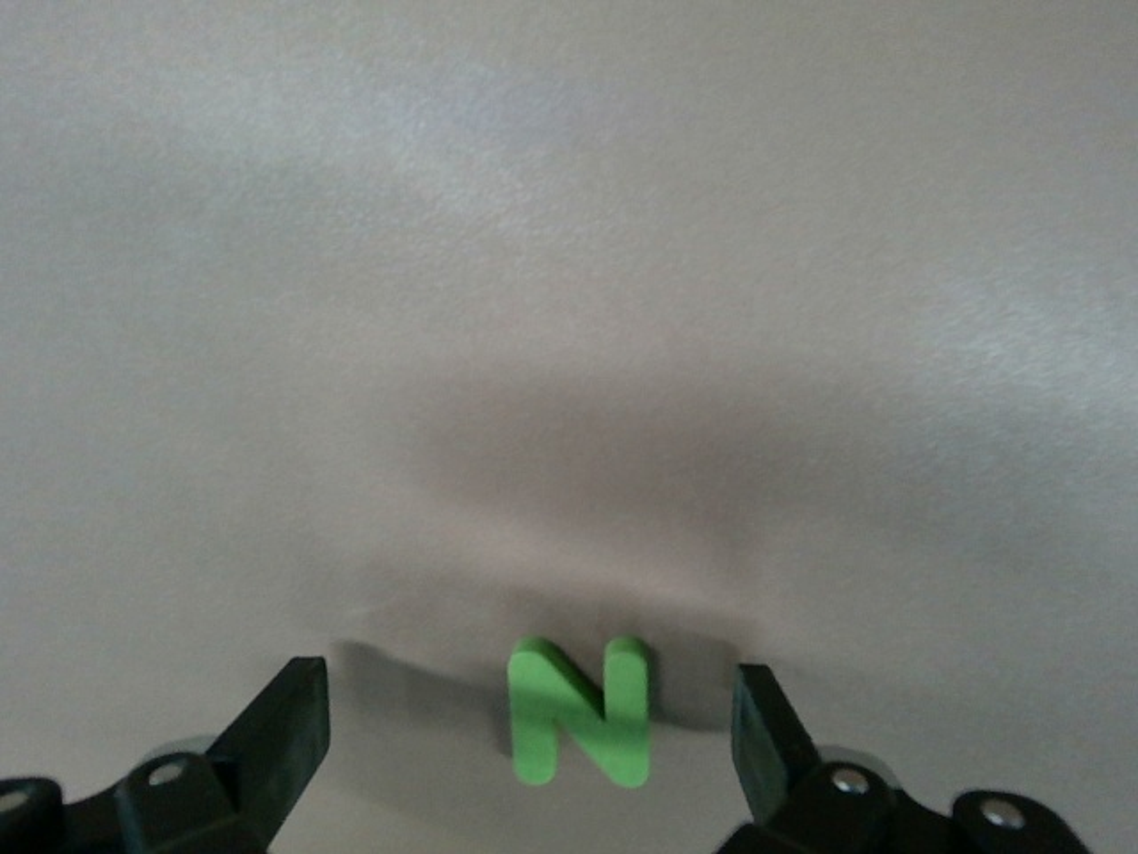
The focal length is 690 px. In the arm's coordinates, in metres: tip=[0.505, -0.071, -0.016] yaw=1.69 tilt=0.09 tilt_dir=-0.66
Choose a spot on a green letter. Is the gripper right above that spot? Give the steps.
Green letter: at (555, 694)
Spot straight below the gripper: (531, 695)
Offset right in the image ≈ 0.007 m
Offset up in the image ≈ 0.009 m
Image right, in the arm's axes = (cos(yaw), sin(yaw)) = (cos(1.69), sin(1.69)) = (-0.119, 0.993)
Image up, in the arm's axes = (-sin(yaw), cos(yaw)) = (-0.993, -0.119)
Move = offset right × image right + offset up × image up = 0.007 × (-0.119, 0.993) + 0.009 × (-0.993, -0.119) = (-0.010, 0.006) m
New position = tip + move = (0.505, -0.071) + (-0.010, 0.006) = (0.495, -0.065) m
Distance to move = √((-0.010)² + 0.006²) = 0.012 m
Lined up (within 0.02 m)? 0.012 < 0.02, so yes
